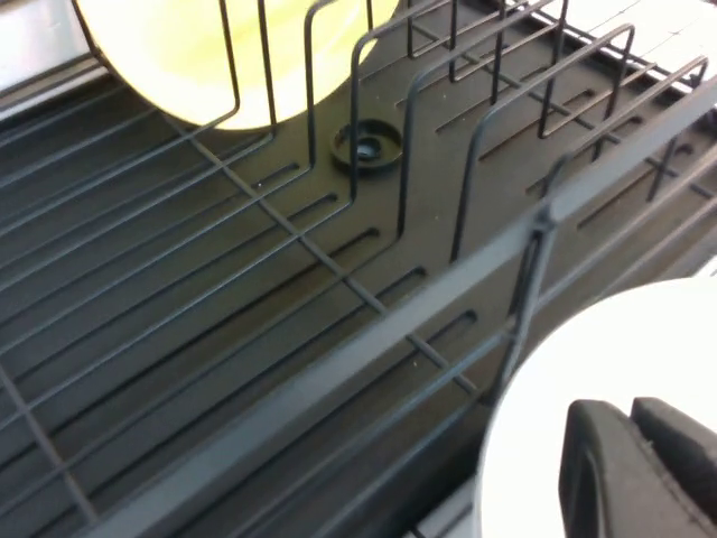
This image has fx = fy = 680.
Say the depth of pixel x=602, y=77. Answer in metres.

0.406 m

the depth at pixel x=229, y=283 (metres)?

0.305 m

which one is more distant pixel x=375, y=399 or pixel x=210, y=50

Pixel x=210, y=50

